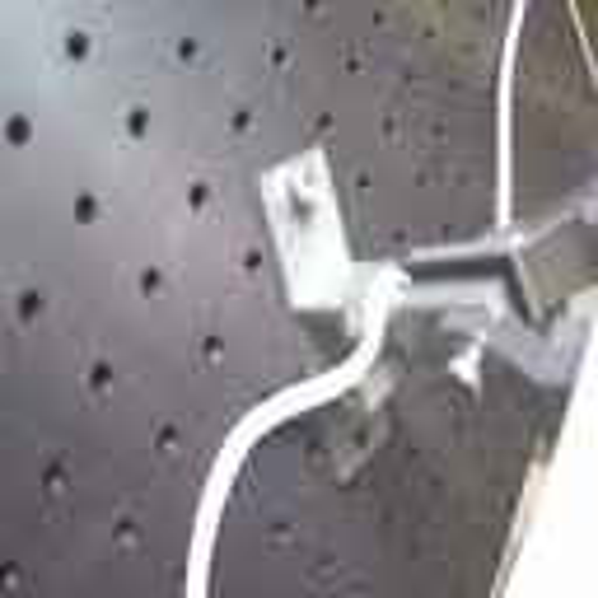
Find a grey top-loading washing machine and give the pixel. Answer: Not in the image
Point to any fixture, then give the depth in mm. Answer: (324, 245), 170 mm
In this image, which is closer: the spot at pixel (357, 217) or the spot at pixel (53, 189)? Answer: spot at pixel (53, 189)
